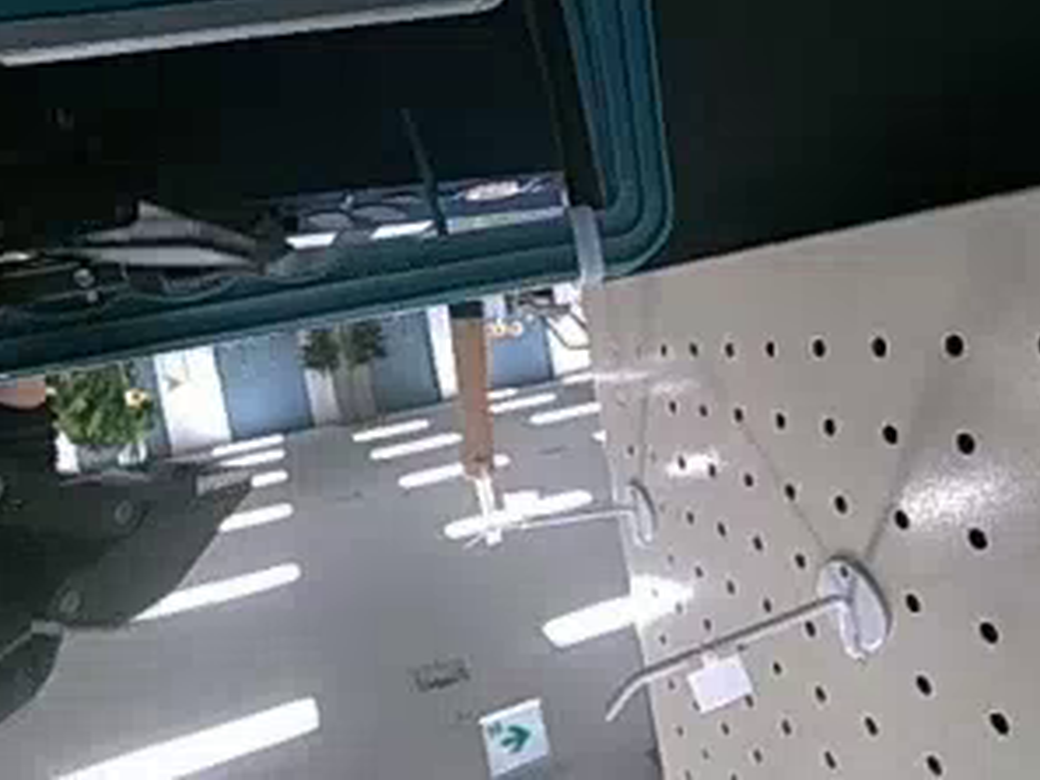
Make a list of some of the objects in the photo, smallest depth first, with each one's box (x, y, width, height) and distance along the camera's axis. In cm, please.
ceiling light: [543, 577, 150, 70]; 45.1 cm
ceiling light: [137, 563, 164, 60]; 390.4 cm

